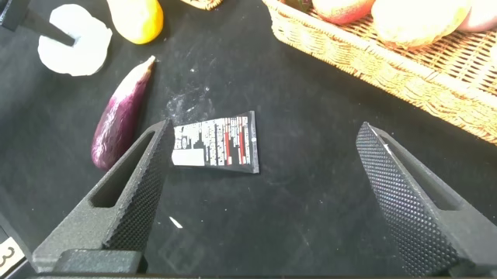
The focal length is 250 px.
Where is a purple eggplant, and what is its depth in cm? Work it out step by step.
Position in the image: (112, 138)
Endpoints: (104, 170), (131, 70)
Apparent size = sqrt((131 - 104)**2 + (170 - 70)**2) = 104 px
Physical size ~ 14.5 cm
Depth = focal length * physical size / apparent size = 250 * 14.5 / 104 = 34.9 cm
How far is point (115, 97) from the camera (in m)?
0.345
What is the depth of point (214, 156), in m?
0.293
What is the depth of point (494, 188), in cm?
22.9
